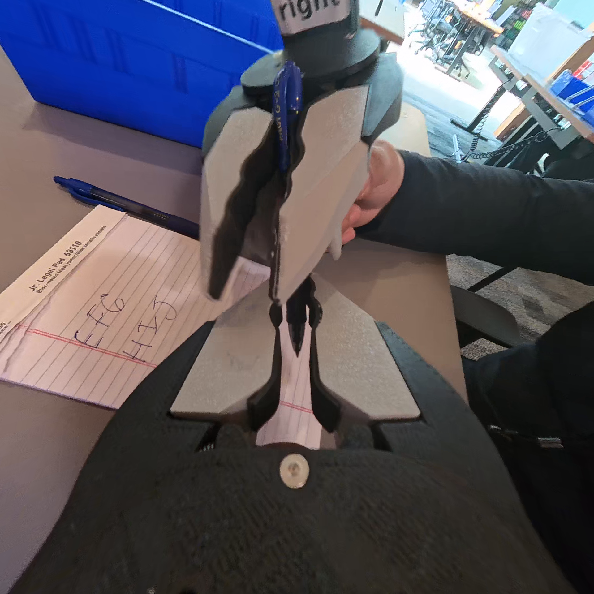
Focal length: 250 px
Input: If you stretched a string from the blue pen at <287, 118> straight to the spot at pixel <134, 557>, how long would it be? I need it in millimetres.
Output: 141
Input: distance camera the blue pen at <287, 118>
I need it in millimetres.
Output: 111
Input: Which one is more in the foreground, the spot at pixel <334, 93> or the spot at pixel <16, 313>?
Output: spot at pixel <334, 93>
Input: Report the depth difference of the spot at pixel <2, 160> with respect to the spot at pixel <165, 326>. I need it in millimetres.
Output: 28
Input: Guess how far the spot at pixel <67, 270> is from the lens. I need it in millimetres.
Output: 163
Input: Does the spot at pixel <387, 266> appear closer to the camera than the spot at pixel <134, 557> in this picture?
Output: No
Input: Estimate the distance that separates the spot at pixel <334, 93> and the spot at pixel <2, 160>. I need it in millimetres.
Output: 256
